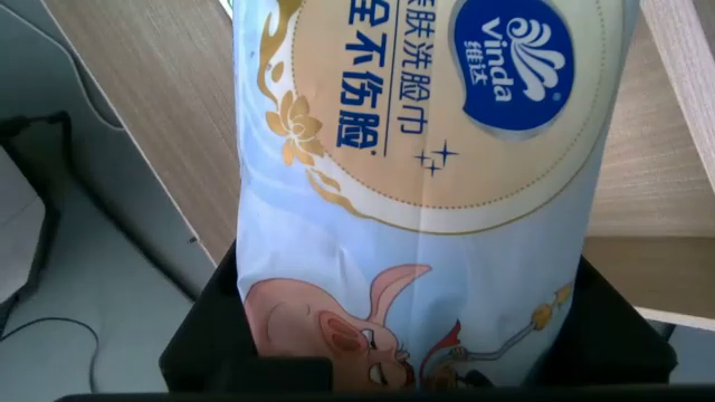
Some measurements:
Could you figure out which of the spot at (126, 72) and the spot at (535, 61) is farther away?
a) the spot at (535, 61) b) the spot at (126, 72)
b) the spot at (126, 72)
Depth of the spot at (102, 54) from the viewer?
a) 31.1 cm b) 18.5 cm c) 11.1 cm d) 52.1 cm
a) 31.1 cm
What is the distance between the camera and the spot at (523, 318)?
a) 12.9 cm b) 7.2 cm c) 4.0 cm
b) 7.2 cm
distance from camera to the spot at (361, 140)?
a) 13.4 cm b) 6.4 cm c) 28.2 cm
b) 6.4 cm
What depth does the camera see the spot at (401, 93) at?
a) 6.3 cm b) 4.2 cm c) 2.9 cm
a) 6.3 cm
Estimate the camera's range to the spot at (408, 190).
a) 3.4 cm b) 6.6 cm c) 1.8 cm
b) 6.6 cm
